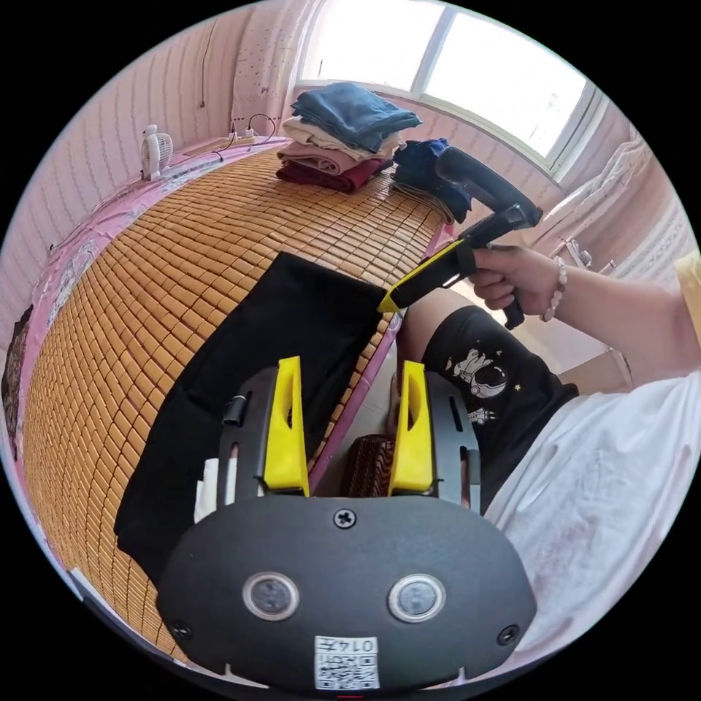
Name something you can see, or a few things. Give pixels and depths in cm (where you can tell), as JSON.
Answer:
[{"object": "black pants", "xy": [255, 365], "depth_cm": 24.1}, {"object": "bamboo mat", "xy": [146, 277]}, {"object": "window", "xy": [453, 66]}]

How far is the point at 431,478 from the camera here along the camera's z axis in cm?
6.1

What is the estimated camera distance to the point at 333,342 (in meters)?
0.267

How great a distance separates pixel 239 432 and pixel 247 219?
1.622ft

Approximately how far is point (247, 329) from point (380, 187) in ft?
2.030

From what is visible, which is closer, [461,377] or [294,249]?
[461,377]

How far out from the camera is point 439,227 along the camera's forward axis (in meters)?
0.492

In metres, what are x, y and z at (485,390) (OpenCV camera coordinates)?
(0.150, 0.037, 0.202)

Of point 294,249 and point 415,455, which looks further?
point 294,249

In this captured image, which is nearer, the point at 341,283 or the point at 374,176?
the point at 341,283

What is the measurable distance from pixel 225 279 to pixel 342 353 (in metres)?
0.243

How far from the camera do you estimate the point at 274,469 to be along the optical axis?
0.062 metres

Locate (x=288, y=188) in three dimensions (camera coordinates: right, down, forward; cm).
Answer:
(-18.4, -47.4, 44.7)

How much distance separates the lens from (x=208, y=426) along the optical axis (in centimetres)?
20.4

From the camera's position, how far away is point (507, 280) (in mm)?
169

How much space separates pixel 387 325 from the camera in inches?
12.66

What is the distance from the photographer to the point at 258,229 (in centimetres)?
35.7

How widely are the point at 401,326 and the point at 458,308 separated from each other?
11.2cm
